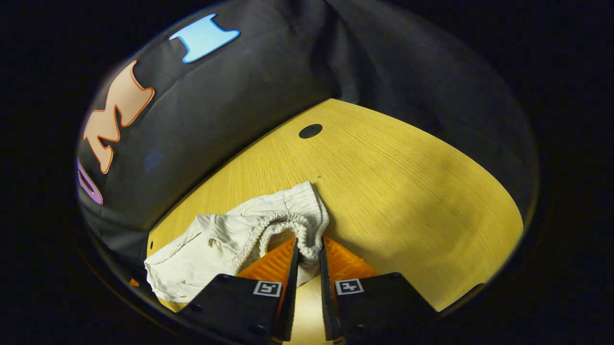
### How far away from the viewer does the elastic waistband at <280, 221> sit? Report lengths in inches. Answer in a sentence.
The camera sees the elastic waistband at <280, 221> at a depth of 5.6in.

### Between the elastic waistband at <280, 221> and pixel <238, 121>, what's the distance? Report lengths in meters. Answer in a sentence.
Measured in 3D, the distance from the elastic waistband at <280, 221> to pixel <238, 121> is 0.319m.

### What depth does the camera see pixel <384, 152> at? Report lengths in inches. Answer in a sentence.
Looking through the camera, pixel <384, 152> is about 7.8in away.

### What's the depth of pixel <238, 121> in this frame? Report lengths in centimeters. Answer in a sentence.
Relative to the camera, pixel <238, 121> sits at a depth of 33.6cm.

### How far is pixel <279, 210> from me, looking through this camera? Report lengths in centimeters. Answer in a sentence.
Pixel <279, 210> has a depth from the camera of 18.7cm.

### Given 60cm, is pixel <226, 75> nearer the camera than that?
Yes

